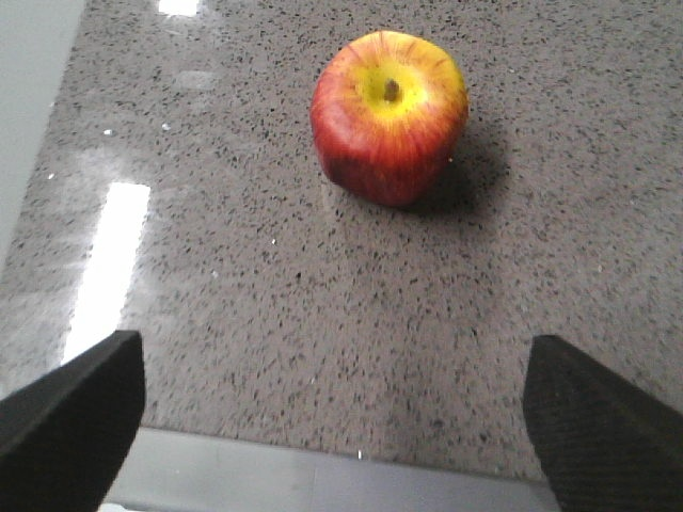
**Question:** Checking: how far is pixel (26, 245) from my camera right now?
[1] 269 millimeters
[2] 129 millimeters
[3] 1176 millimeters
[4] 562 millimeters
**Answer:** [1]

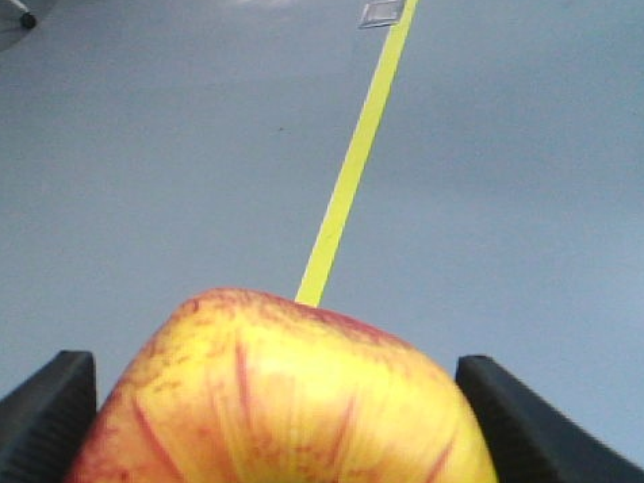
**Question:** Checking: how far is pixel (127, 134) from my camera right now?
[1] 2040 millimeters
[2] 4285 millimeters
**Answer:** [1]

